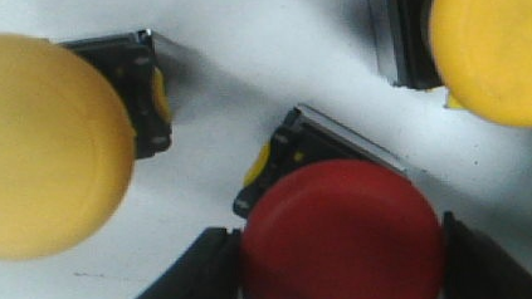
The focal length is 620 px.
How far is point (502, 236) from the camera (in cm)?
20.4
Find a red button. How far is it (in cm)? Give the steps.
Location: (343, 255)
Edges: (243, 261), (444, 261)
Size in the image = 444 − 243 = 201 px
True size ≈ 3.9 cm
Depth = focal length × true size / size in the image = 620 × 3.9 / 201 = 12.0 cm
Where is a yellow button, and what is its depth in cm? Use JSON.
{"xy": [531, 16], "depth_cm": 11.0}
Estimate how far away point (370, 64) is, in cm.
18.4
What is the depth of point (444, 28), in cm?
11.0
